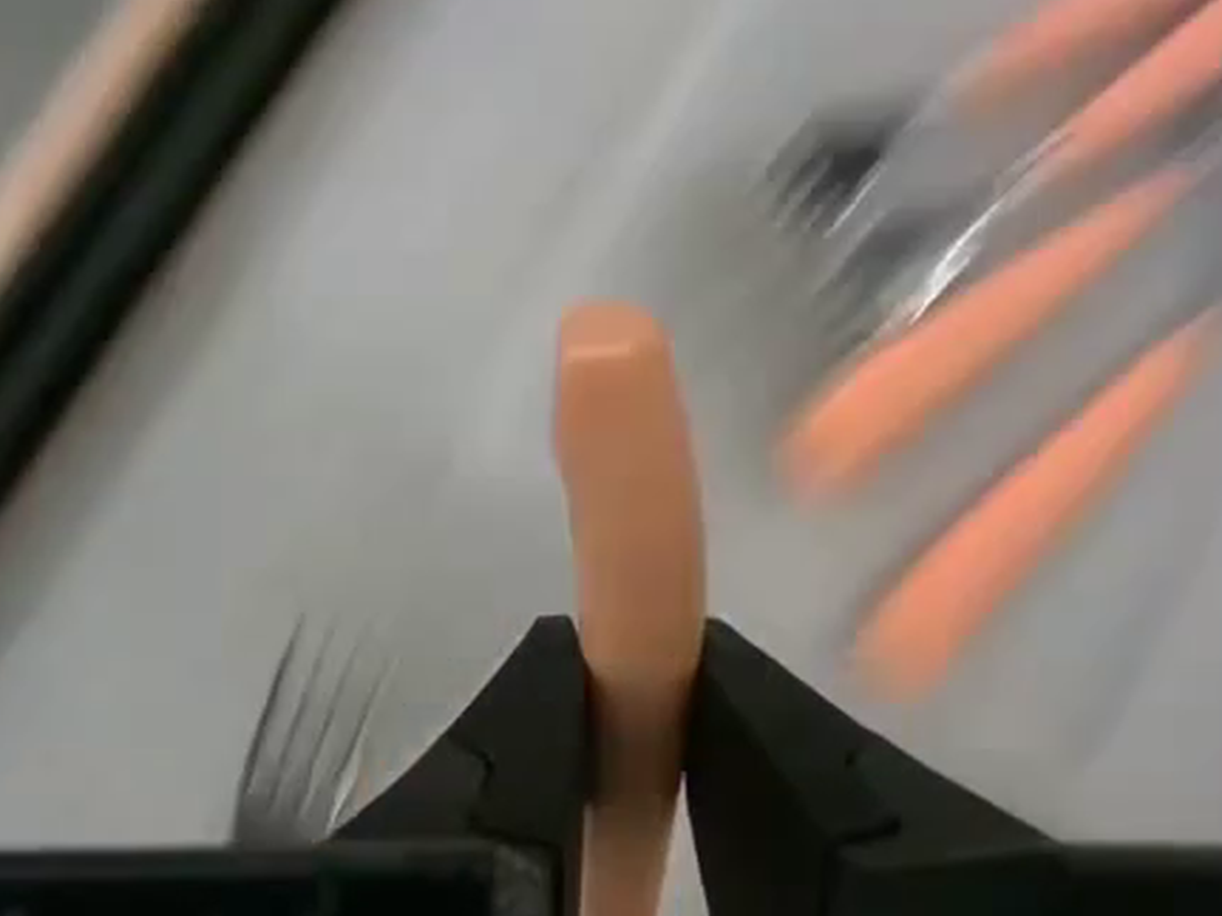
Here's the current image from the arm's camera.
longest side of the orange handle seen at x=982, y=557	0.110 meters
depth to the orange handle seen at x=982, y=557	0.205 meters
